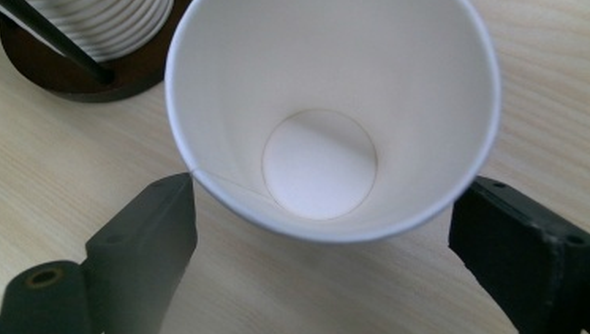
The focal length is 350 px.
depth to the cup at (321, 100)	0.162 m
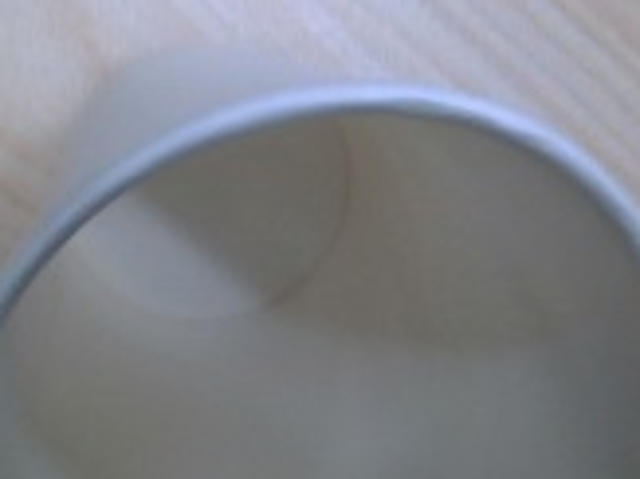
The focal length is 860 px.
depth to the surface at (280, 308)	0.164 m
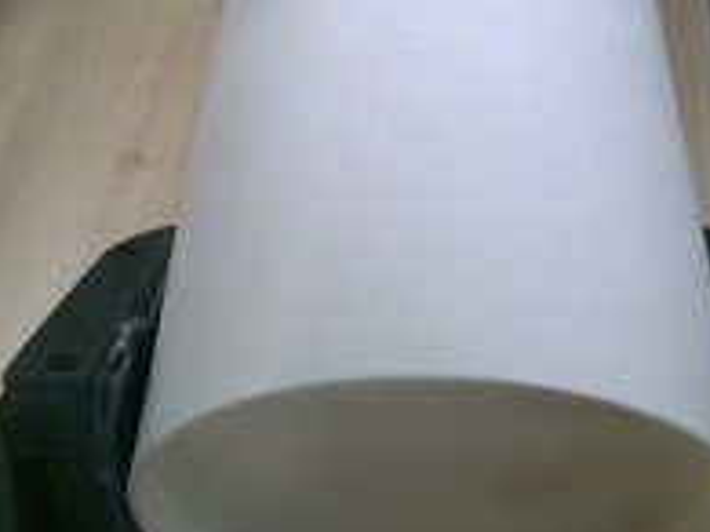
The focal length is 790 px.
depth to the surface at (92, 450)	0.067 m
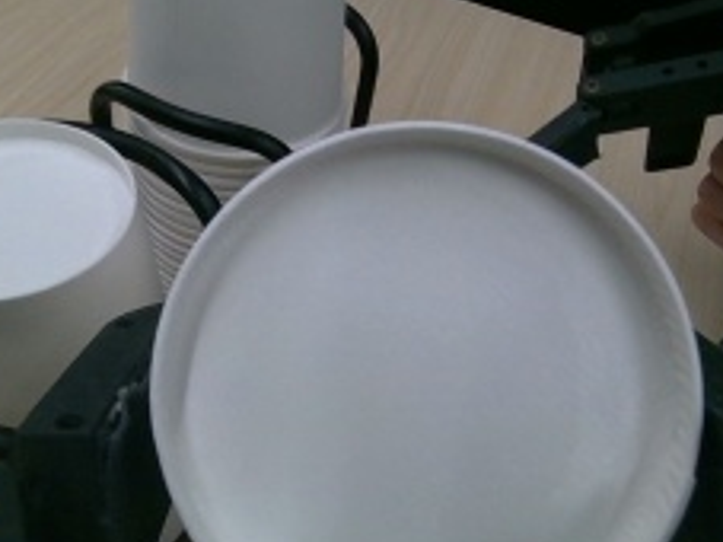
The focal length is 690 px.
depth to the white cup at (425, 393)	0.074 m
